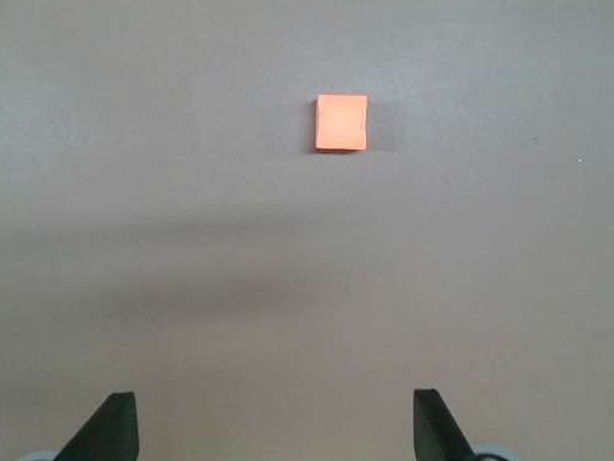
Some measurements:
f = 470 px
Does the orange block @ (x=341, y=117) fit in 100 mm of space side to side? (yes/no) yes
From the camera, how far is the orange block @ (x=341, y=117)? 56.3 cm
